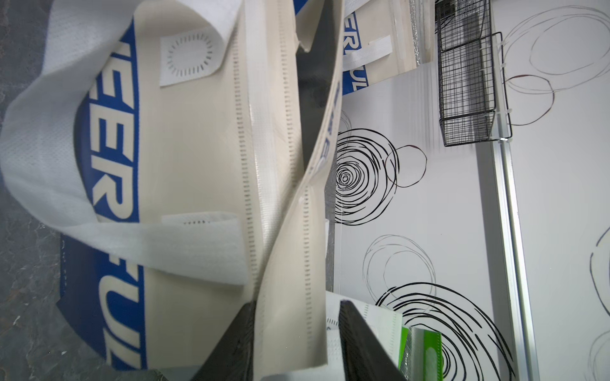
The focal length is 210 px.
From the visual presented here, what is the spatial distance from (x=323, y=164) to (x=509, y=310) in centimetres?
60.9

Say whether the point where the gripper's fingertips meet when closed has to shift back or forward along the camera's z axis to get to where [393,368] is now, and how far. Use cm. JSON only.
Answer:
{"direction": "back", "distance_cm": 3.5}

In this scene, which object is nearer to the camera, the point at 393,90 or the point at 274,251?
the point at 274,251

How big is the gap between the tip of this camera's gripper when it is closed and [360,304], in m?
0.12

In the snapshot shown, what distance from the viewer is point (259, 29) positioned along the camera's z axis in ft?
0.30

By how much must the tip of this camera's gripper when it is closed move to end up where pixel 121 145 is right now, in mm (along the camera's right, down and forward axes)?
(-88, -71, 10)

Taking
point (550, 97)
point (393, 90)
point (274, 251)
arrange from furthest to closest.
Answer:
point (393, 90), point (550, 97), point (274, 251)

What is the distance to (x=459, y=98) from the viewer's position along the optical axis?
0.56 meters

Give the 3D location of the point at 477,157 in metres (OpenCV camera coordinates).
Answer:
(0.457, -0.077, 0.546)

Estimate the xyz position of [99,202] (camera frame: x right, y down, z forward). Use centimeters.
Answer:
(-9.9, 0.6, 10.5)

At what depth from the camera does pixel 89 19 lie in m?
0.09

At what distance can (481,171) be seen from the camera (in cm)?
53.4

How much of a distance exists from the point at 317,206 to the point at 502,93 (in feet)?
2.14

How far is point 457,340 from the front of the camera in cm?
50.9

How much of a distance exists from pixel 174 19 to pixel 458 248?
26.39 inches

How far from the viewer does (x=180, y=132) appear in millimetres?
98

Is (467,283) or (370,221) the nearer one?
(467,283)

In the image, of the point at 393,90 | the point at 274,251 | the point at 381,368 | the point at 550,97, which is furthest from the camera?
the point at 393,90

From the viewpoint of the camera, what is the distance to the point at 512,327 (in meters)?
0.43

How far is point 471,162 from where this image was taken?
1.809ft

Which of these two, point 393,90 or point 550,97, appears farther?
point 393,90

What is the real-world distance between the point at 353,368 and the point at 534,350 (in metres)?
0.59

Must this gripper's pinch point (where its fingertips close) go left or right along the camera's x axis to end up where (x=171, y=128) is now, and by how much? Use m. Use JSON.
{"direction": "left", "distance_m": 0.060}

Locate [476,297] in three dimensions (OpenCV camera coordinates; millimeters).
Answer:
(419, 237, 502)

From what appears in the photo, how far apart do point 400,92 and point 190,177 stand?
76.0 cm

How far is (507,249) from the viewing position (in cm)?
45.4

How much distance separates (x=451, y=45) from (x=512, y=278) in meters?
0.56
